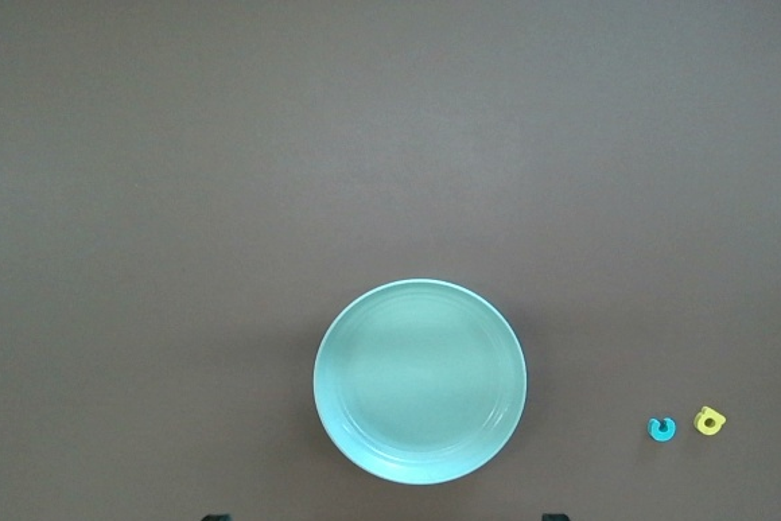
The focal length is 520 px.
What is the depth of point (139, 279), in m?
0.49
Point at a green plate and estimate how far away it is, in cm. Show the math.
Position in the image: (419, 377)
Edges: (314, 381), (525, 381)
Span in the image = 525 − 314 = 211 px
True span ≈ 19.7 cm
Distance from the camera = focal length × true span ÷ span in the image = 520 × 19.7 ÷ 211 = 48.5 cm
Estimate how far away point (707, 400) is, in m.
0.52
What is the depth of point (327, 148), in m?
0.47
